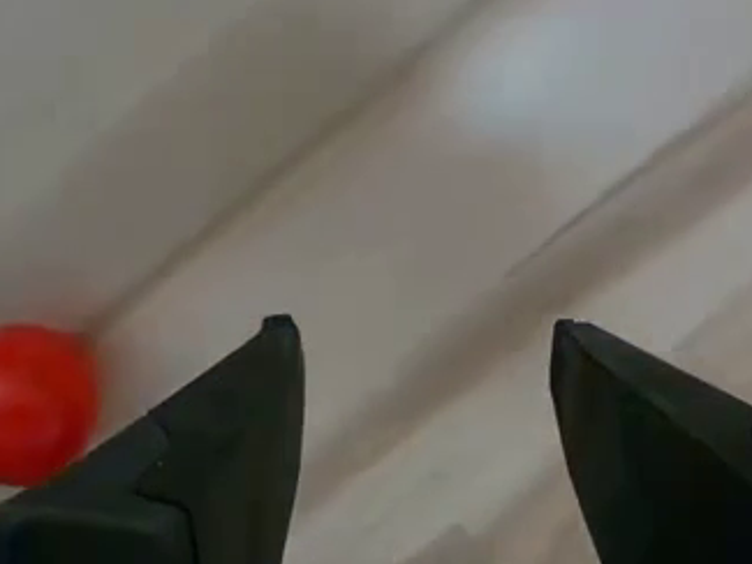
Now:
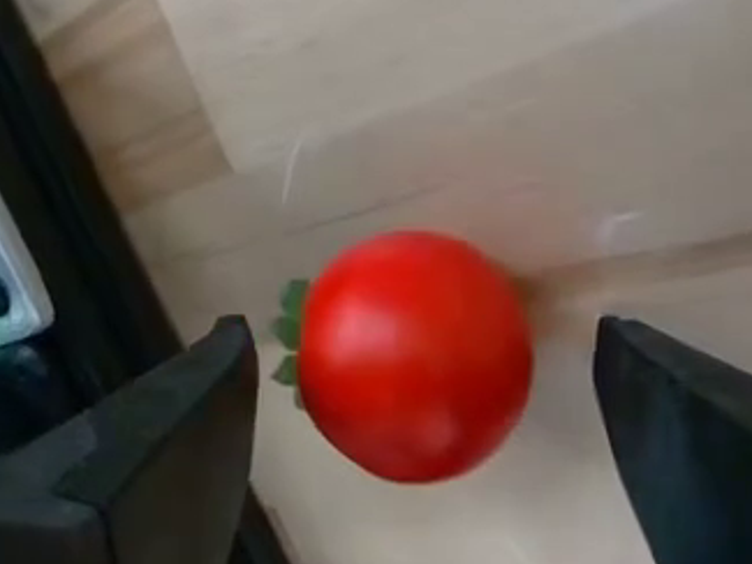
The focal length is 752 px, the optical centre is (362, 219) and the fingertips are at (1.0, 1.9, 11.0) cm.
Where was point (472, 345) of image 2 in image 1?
[56, 380]
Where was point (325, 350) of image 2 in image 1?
out of view
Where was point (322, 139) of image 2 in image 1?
out of view
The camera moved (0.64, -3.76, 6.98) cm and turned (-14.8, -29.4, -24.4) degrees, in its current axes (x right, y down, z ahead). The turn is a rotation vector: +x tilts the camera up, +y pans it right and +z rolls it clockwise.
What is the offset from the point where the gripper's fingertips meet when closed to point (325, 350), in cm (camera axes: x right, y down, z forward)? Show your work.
Same point in image 1: out of view, so can't triangulate
Depth by eye ≈ 9.5 cm
Right of the camera = (x - centre x) × depth / focal length = (325 - 362) × 9.5 / 752 = -0.5 cm
Down from the camera = (y - centre y) × depth / focal length = (350 - 219) × 9.5 / 752 = 1.7 cm
From the fingertips = (right, down, depth) - fingertips = (-0.5, 1.7, 9.5) - (1.0, 1.9, 11.0) = (-1.5, -0.2, -1.5) cm
If I closed now, would that point be between the fingertips? yes
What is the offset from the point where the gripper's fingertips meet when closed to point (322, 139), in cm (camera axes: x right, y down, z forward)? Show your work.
Same point in image 1: out of view, so can't triangulate
Depth by eye ≈ 11.8 cm
Right of the camera = (x - centre x) × depth / focal length = (322 - 362) × 11.8 / 752 = -0.6 cm
Down from the camera = (y - centre y) × depth / focal length = (139 - 219) × 11.8 / 752 = -1.3 cm
From the fingertips = (right, down, depth) - fingertips = (-0.6, -1.3, 11.8) - (1.0, 1.9, 11.0) = (-1.6, -3.2, 0.8) cm
If I closed now, would that point be between the fingertips? no
